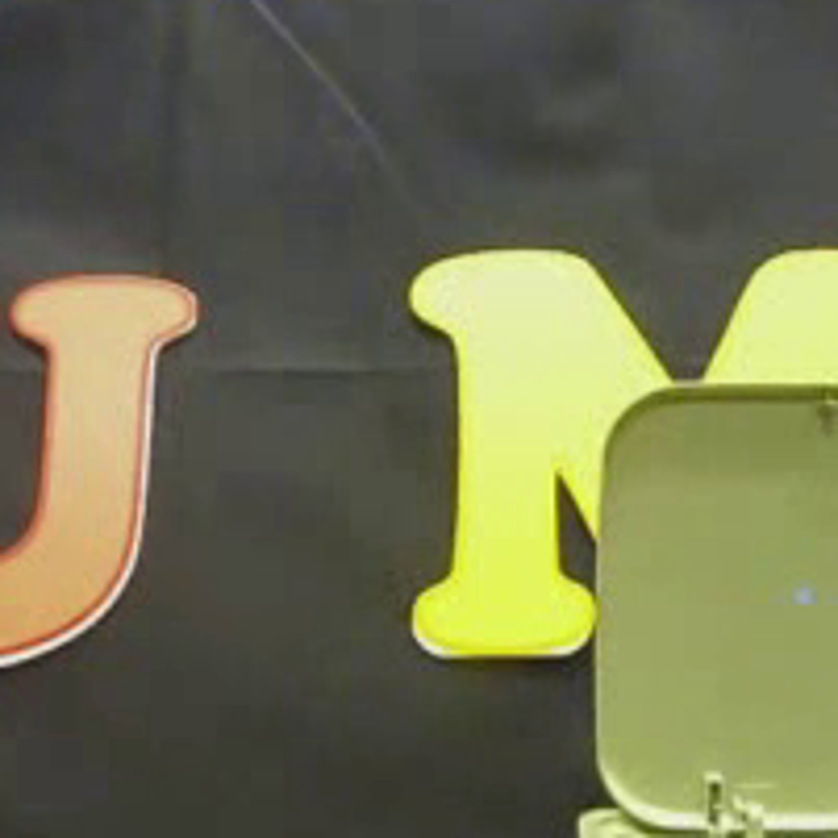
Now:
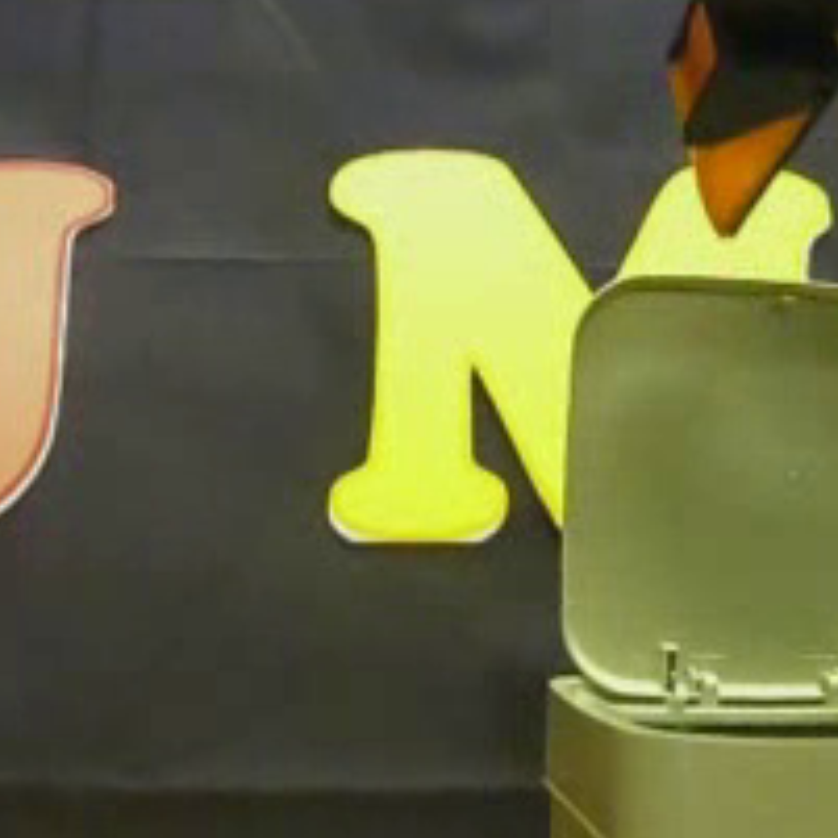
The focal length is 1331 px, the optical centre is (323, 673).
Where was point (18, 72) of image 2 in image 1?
[101, 183]
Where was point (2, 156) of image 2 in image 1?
[86, 270]
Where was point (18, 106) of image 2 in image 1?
[102, 217]
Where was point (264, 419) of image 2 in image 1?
[349, 531]
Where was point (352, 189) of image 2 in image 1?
[433, 293]
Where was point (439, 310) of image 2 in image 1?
[523, 416]
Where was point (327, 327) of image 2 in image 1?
[410, 437]
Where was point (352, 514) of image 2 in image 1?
[437, 628]
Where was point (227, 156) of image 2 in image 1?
[308, 262]
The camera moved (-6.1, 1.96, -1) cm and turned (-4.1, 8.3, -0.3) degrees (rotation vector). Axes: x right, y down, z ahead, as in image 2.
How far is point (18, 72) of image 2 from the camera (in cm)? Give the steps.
Match in image 1: (101, 183)
Lens distortion: too large to triangulate
Depth ~ 75.7 cm
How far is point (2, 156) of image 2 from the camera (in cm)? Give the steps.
Match in image 1: (86, 270)
Lens distortion: too large to triangulate
Depth ~ 75.5 cm
